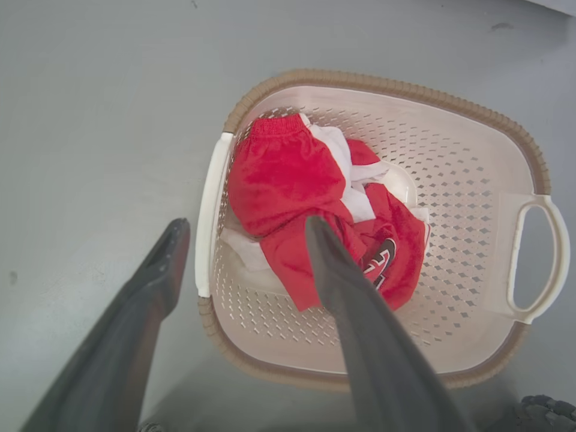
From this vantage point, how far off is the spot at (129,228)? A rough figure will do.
Looking through the camera, the spot at (129,228) is about 35 centimeters away.
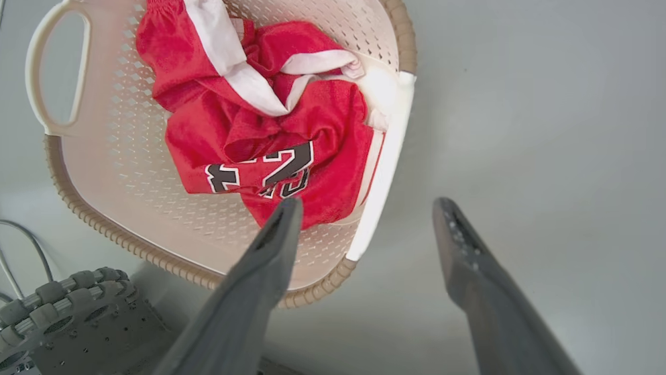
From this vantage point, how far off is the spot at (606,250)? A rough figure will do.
Looking through the camera, the spot at (606,250) is about 28 centimeters away.
